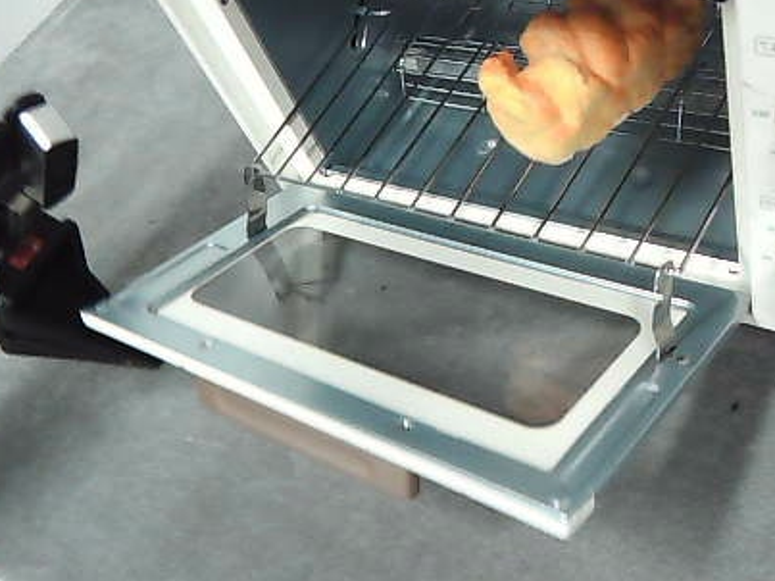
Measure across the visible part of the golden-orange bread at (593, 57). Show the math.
Real span ≈ 4.8 cm
Opposite edges: (559, 12), (633, 108)
Span in the image = √((633 - 559)² + (108 - 12)²) = 121 px
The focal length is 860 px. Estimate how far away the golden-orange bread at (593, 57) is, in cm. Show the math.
Depth = focal length × real span / span in the image = 860 × 4.8 / 121 = 34.1 cm
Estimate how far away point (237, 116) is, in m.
0.52
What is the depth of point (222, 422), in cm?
51.0
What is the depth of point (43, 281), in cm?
46.3
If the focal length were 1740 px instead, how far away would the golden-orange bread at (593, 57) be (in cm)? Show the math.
Depth = focal length × real span / span in the image = 1740 × 4.8 / 121 = 69.0 cm
